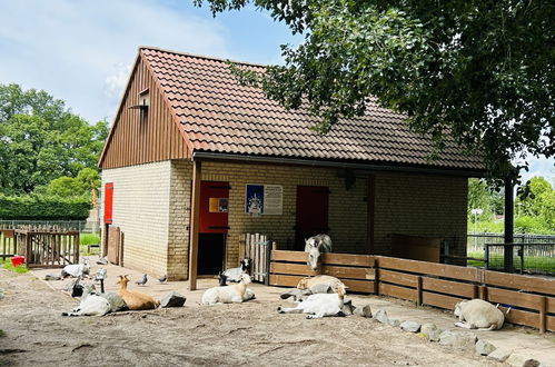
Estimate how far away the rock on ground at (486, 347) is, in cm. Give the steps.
Endpoints: (475, 347), (496, 347)
Real span ≈ 30.8 cm
Span in the image = 496 - 475 = 21 px
Focal length ≈ 600 px
Depth = focal length * real span / span in the image = 600 * 30.8 / 21 = 880.0 cm
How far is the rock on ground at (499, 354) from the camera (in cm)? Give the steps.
Endpoints: (487, 356), (511, 351)
Real span ≈ 35.7 cm
Span in the image = sqrt((511 - 487)^2 + (356 - 351)^2) = 25 px
Depth = focal length * real span / span in the image = 600 * 35.7 / 25 = 856.8 cm
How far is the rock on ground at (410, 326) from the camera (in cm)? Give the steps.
Endpoints: (399, 325), (420, 327)
Real span ≈ 35.7 cm
Span in the image = sqrt((420 - 399)^2 + (327 - 325)^2) = 21 px
Depth = focal length * real span / span in the image = 600 * 35.7 / 21 = 1020.0 cm
